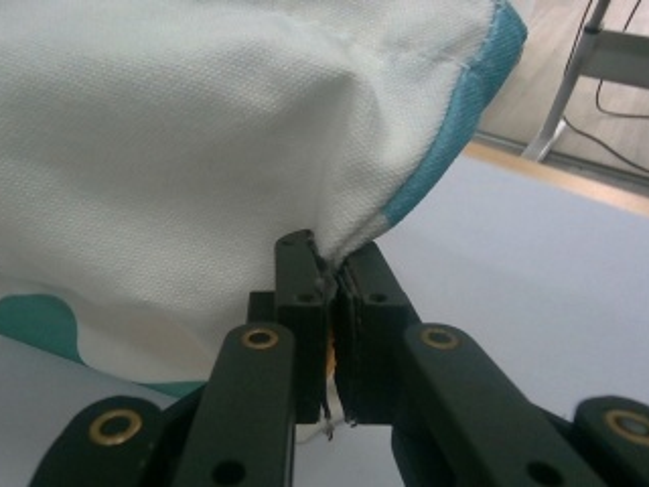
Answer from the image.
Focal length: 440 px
Of the two, the spot at column 280, row 177 and the spot at column 572, row 402, the farther is the spot at column 572, row 402.
Looking at the spot at column 388, row 252 and the spot at column 570, row 465, the camera sits closer to the spot at column 570, row 465.
From the spot at column 280, row 177 to the spot at column 388, row 252 it is 208 mm.
Of the spot at column 416, row 232 and the spot at column 331, row 122, the camera is farther from the spot at column 416, row 232.
The distance of the spot at column 570, row 465 from the spot at column 416, row 232 is about 283 mm.
From the look of it, the spot at column 433, row 153 is 93 mm from the camera.
